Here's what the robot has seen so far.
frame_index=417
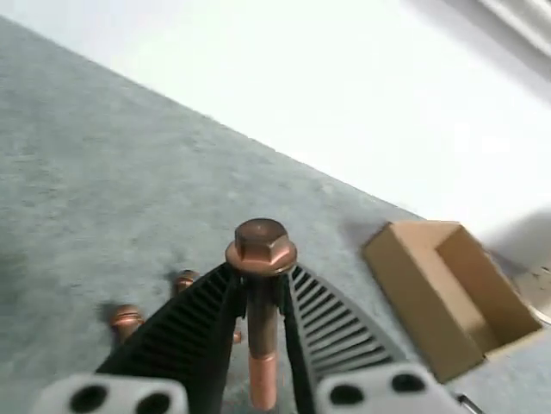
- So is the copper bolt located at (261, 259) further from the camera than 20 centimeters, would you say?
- no
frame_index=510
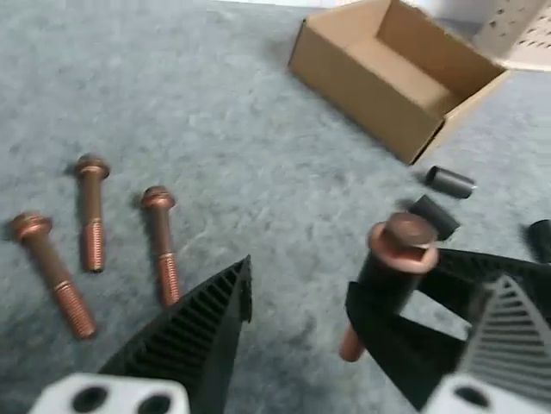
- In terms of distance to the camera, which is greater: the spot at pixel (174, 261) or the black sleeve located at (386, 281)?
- the spot at pixel (174, 261)
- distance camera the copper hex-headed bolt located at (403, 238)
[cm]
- 11.5 centimeters
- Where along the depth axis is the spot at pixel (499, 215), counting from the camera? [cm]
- 31.5 centimeters
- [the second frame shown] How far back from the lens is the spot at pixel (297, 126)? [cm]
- 31.0 centimeters
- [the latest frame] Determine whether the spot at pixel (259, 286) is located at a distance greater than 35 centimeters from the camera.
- no
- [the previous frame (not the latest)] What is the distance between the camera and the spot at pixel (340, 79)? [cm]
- 43.1 centimeters
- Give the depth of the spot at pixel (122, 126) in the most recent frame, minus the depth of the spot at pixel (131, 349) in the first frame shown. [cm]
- 17.4 centimeters
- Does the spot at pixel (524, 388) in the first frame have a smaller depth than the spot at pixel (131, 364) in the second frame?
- no
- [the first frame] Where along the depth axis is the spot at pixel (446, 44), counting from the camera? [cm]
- 41.1 centimeters
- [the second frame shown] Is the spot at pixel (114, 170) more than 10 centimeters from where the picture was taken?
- yes
